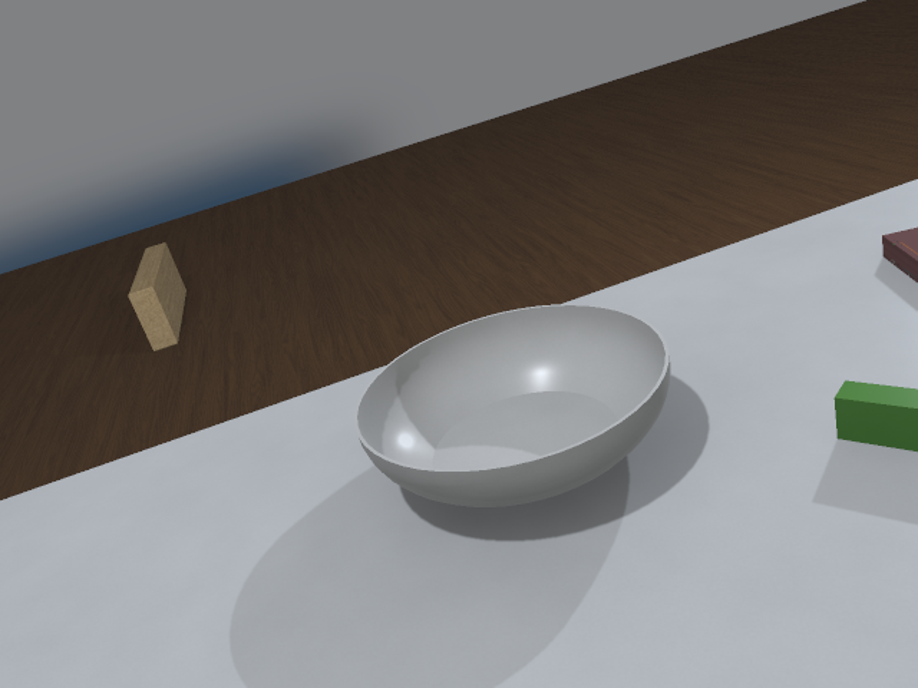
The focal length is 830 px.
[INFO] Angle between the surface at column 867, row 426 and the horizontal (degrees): 90
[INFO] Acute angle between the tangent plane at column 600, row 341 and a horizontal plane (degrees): 60
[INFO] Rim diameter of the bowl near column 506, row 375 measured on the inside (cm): 10.5
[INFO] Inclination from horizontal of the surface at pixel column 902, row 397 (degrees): 0
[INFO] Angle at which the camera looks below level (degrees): 25
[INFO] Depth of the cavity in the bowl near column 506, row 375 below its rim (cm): 2.7
